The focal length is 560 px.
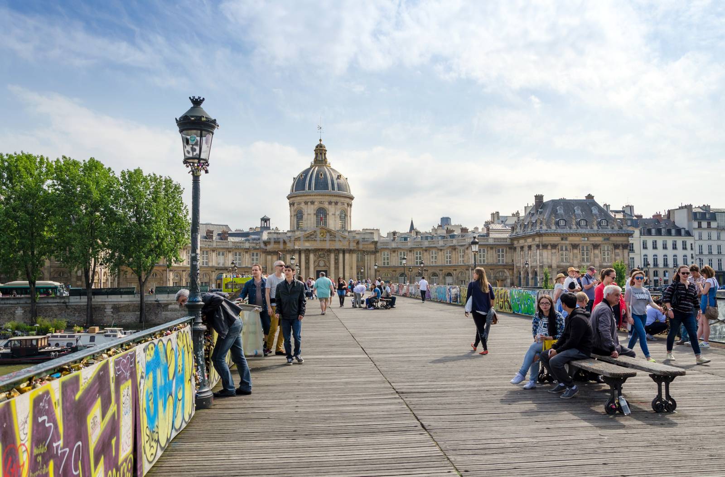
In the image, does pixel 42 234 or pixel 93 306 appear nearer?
pixel 42 234

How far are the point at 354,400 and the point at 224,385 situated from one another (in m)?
1.95

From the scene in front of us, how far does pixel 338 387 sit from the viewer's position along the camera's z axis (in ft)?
29.2

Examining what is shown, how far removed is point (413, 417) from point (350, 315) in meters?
17.4

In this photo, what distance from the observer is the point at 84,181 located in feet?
149

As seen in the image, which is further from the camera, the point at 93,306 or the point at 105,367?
the point at 93,306

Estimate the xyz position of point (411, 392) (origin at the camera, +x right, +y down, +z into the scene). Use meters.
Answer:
(0.75, 2.35, 8.52)

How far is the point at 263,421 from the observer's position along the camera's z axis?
696 cm

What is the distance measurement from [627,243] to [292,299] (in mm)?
76860

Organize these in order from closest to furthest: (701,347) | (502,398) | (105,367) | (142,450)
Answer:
1. (105,367)
2. (142,450)
3. (502,398)
4. (701,347)

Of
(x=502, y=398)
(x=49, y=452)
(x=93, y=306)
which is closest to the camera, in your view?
(x=49, y=452)

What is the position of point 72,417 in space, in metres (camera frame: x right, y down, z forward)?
(-1.89, 1.17, 3.64)

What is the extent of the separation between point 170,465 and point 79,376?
208 cm

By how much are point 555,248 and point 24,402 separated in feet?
257

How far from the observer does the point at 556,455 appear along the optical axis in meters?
5.65

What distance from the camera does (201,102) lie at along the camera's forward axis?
8.50 metres

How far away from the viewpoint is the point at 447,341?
1464cm

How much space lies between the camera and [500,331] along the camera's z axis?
1720 cm

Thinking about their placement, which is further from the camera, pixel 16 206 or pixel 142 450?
pixel 16 206

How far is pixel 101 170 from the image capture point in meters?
48.2

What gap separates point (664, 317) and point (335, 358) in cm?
837

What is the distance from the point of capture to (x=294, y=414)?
286 inches

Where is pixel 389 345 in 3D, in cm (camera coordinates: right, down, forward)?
(66, 266, 1384)
